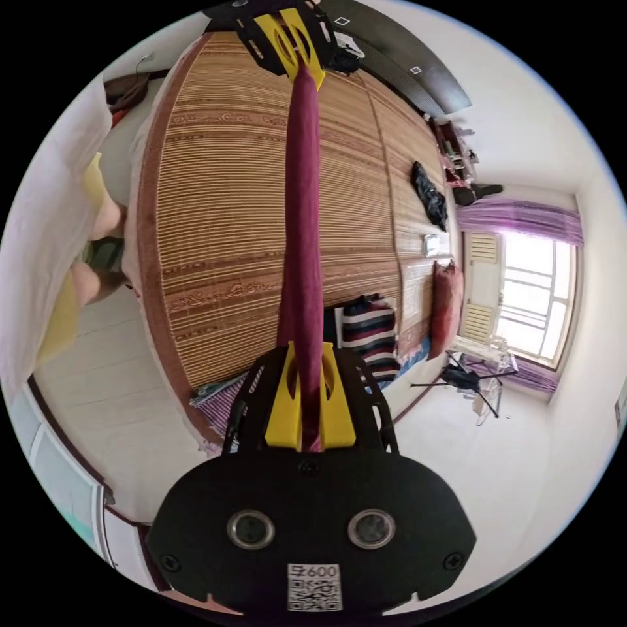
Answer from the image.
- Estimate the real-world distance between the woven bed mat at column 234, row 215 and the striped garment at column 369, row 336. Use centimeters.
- 64.0 cm or so.
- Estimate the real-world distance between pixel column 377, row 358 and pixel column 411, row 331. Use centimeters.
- 62.2 cm or so.
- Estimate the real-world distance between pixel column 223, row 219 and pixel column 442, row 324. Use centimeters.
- 164.3 cm or so.
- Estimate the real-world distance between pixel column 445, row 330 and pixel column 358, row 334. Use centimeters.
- 115.1 cm or so.
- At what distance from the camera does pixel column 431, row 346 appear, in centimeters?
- 144.1 cm from the camera.
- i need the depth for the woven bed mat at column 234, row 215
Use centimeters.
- I'd say 43.5 cm.
